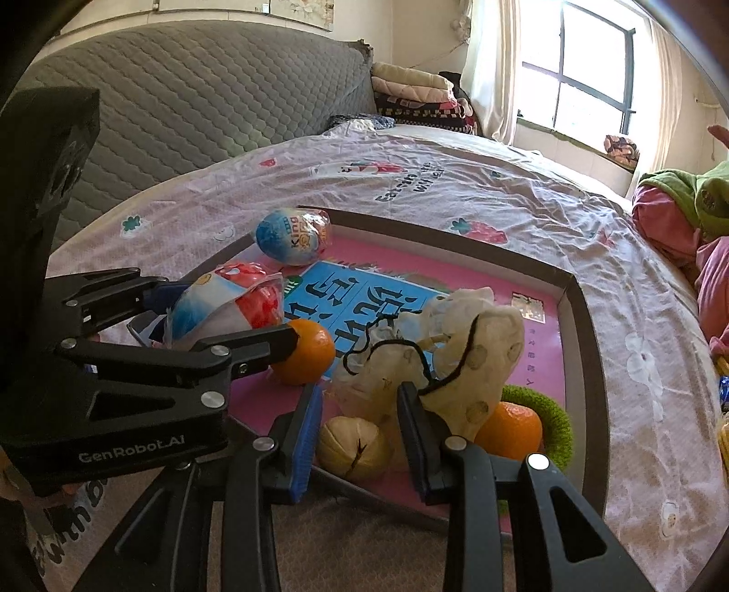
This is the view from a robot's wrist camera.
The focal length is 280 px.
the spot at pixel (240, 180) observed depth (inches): 17.5
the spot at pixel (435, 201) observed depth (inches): 15.0
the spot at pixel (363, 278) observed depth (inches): 9.4
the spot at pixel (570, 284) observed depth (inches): 8.0
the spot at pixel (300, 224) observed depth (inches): 8.8
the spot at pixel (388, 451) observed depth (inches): 4.1
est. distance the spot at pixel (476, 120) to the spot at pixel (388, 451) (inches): 100.1
